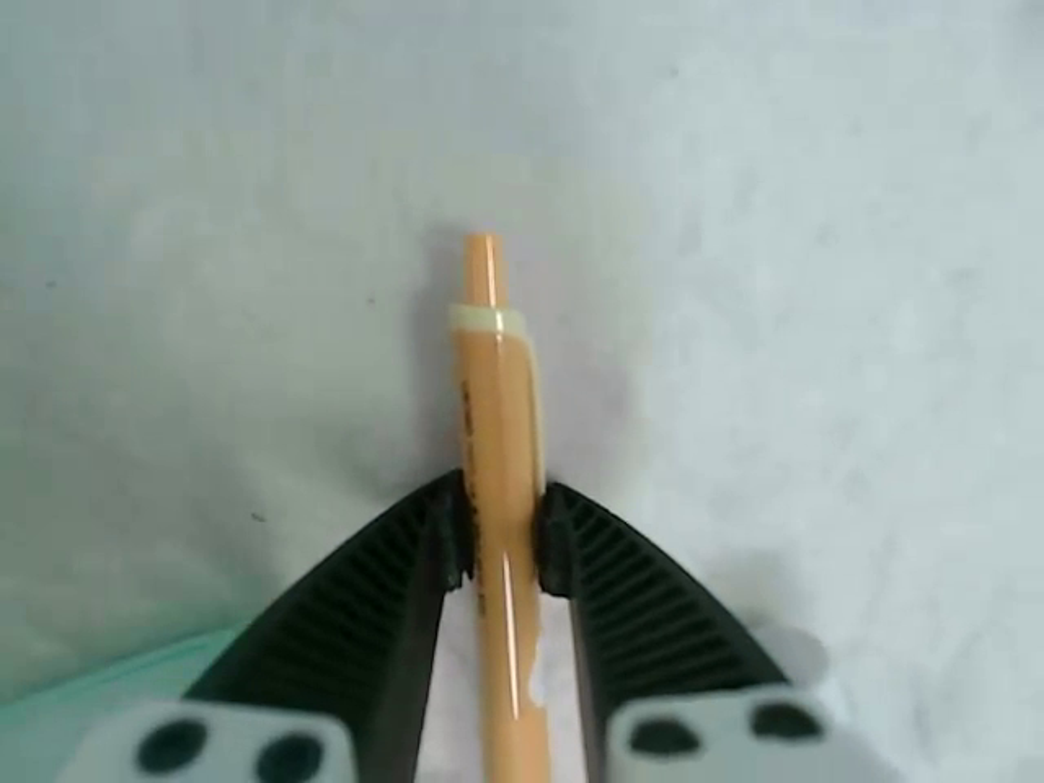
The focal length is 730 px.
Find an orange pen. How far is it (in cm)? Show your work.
Location: (498, 424)
Opposite edges: (471, 511), (539, 506)
Size in pixels = sqrt((539 - 471)**2 + (511 - 506)**2) = 68 px
Real size ~ 1.2 cm
Distance from the camera = focal length * real size / size in pixels = 730 * 1.2 / 68 = 12.9 cm
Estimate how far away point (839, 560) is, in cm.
16.5
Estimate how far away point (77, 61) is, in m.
0.125
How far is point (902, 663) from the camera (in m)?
0.174
